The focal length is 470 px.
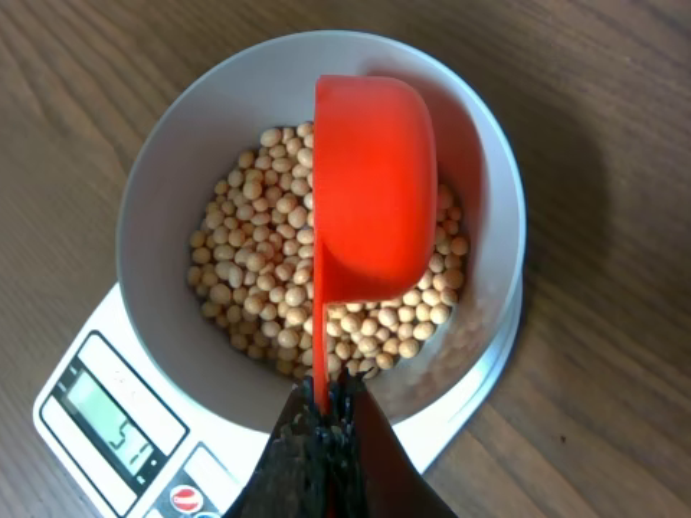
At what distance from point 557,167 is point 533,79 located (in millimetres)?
42

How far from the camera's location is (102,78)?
0.258 m

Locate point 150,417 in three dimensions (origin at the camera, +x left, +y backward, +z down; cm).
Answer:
(8.5, -19.8, 6.9)

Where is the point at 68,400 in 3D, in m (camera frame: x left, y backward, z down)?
(0.130, -0.210, 0.067)

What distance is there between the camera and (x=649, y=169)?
0.197 meters

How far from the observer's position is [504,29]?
218mm

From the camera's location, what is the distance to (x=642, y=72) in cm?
20.3

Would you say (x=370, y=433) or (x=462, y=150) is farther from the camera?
(x=462, y=150)

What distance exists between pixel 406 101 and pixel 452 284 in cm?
6.4

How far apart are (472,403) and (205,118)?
0.138 meters

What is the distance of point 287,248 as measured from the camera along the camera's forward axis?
164mm

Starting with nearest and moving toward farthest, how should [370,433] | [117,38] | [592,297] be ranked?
[370,433] → [592,297] → [117,38]

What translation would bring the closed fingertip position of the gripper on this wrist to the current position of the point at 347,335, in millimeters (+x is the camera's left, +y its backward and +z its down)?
(-7, -66, -8)

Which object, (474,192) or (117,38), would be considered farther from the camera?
(117,38)

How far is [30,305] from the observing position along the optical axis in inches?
9.57

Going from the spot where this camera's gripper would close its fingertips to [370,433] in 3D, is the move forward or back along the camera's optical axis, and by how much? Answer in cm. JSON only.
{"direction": "back", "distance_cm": 2.6}

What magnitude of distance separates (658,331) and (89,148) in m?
0.286

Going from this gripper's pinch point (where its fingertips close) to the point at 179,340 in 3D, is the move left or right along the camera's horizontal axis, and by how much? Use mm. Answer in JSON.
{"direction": "left", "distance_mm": 47}

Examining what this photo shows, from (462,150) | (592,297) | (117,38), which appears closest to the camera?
(462,150)

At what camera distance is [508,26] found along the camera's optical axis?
21.8 cm

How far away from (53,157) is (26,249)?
0.055 meters

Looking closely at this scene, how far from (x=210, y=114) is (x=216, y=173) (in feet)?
0.081

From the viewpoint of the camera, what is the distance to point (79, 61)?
263 mm

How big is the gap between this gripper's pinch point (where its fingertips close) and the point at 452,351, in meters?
0.054

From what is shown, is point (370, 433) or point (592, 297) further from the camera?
point (592, 297)

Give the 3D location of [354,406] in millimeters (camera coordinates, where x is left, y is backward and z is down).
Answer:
(-1, -78, 25)

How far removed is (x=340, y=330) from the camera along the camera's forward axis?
15.9 centimetres
